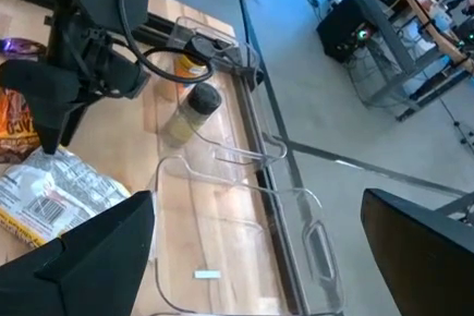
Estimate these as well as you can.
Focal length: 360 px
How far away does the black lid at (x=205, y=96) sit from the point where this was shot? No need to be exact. 49 centimeters.
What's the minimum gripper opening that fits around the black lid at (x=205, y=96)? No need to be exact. 4 centimeters.
